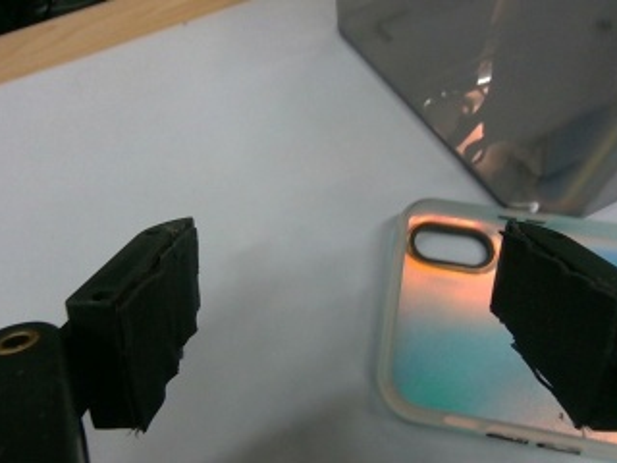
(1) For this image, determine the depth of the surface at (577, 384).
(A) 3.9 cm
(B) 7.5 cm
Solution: B
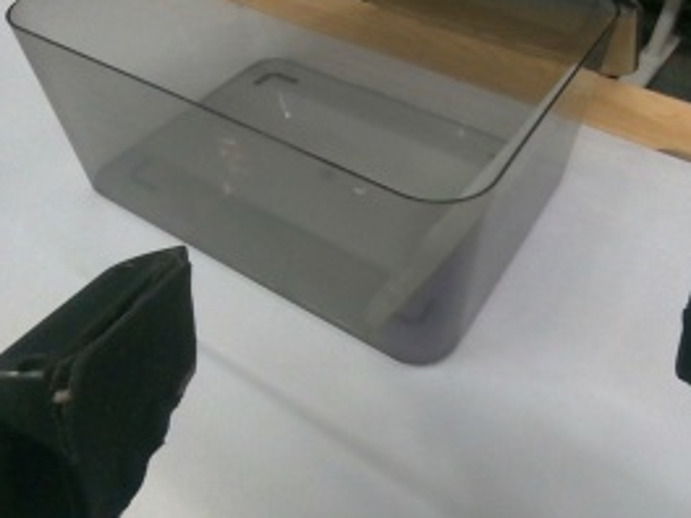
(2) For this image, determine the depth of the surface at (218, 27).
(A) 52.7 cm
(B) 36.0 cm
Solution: B
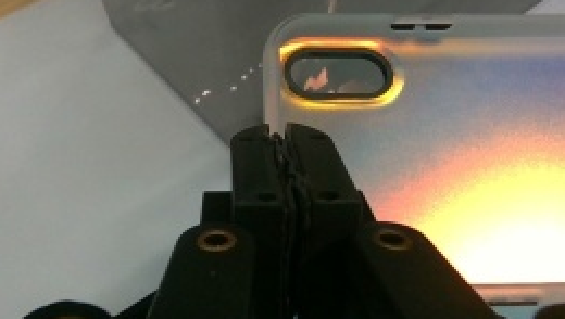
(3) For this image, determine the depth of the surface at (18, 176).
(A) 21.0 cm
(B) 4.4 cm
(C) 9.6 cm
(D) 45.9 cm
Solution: A
